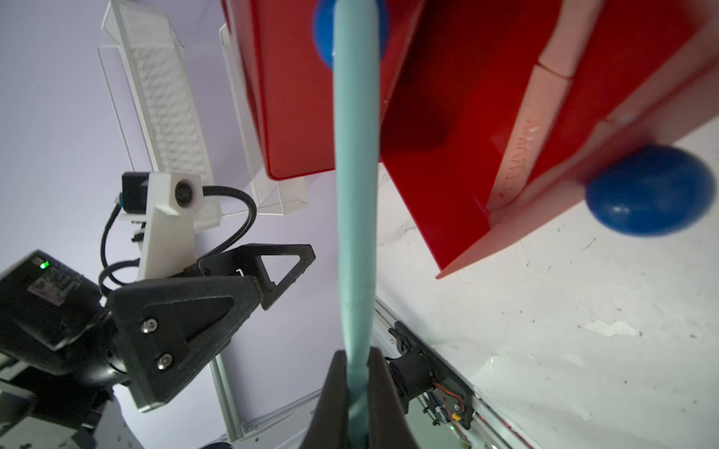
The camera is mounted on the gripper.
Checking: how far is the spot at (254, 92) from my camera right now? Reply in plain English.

Maybe 13.0cm.

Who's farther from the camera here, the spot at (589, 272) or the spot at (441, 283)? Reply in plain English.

My answer is the spot at (441, 283).

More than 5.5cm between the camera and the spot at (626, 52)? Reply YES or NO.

YES

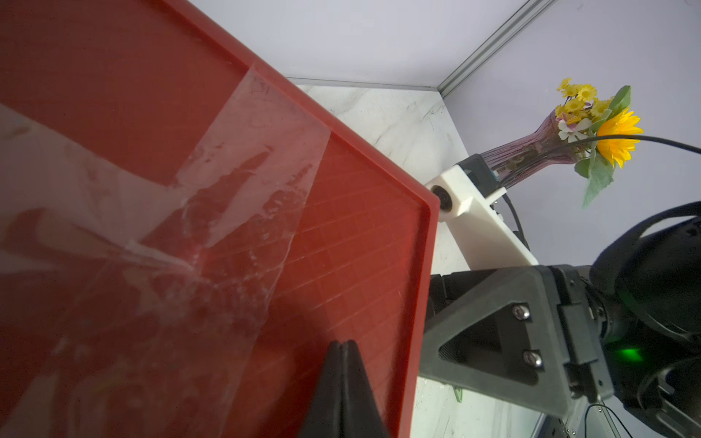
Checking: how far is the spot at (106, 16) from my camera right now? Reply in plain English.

Maybe 8.9cm.

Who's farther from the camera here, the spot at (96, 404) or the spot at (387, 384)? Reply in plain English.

My answer is the spot at (387, 384).

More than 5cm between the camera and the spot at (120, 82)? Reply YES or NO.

YES

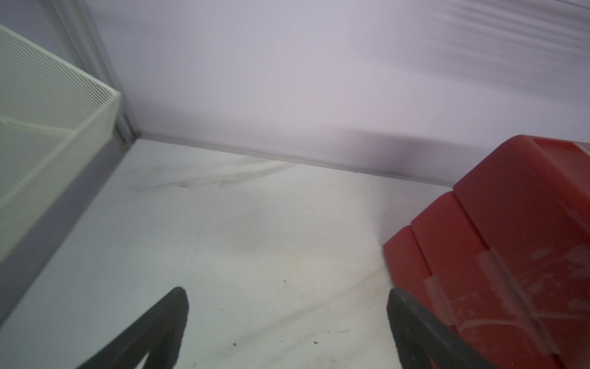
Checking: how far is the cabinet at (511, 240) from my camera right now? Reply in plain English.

Maybe 16.6cm.

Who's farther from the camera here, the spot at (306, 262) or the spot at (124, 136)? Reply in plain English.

My answer is the spot at (124, 136).

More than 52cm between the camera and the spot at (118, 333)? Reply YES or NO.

NO

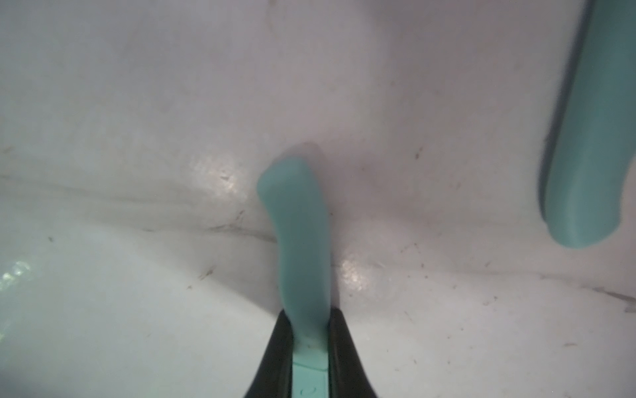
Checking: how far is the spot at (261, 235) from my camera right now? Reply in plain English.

Maybe 7.8cm.

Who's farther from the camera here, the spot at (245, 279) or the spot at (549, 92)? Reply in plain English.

My answer is the spot at (245, 279).

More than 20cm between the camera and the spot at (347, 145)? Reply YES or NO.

NO

